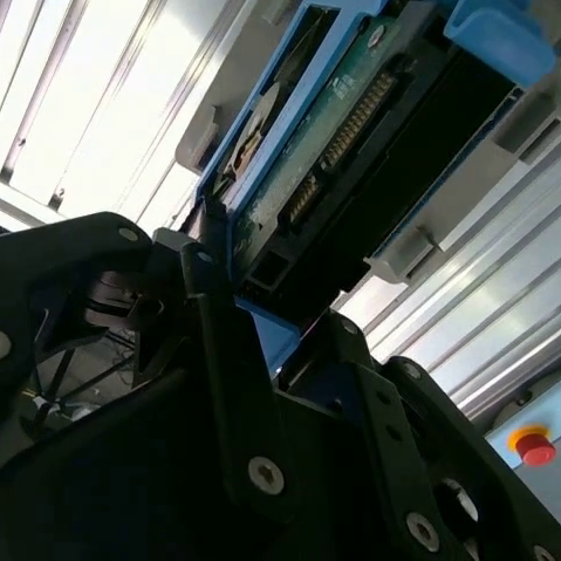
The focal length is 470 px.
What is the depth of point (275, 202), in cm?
12.6
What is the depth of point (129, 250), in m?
0.104
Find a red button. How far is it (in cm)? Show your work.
Location: (535, 450)
Endpoints: (523, 461), (546, 439)
Span in the image = √((546 - 523)² + (461 - 439)²) = 32 px
Real span ≈ 2.8 cm
Distance from the camera = focal length · real span / span in the image = 470 · 2.8 / 32 = 41.1 cm
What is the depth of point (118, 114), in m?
0.318
